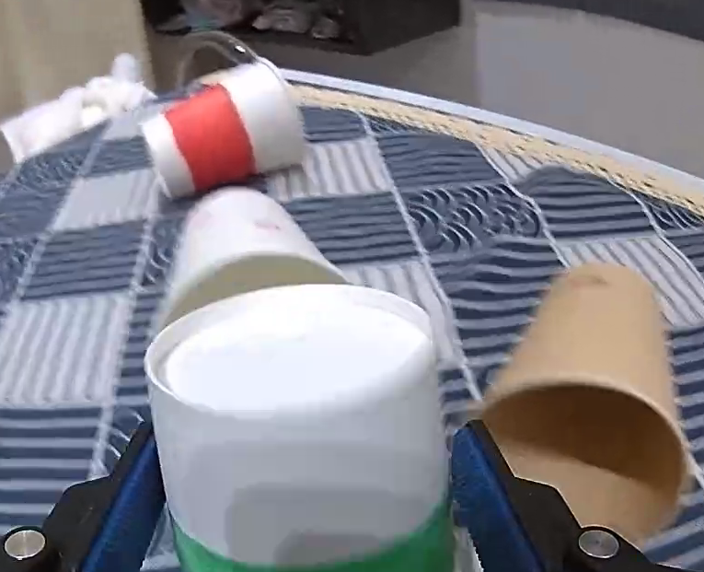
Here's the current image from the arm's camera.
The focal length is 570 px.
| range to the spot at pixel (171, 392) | 89 millimetres |
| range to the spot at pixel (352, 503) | 87 millimetres |
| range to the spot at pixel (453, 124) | 419 millimetres |
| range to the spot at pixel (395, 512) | 91 millimetres |
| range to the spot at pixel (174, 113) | 321 millimetres |
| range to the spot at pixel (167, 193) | 333 millimetres |
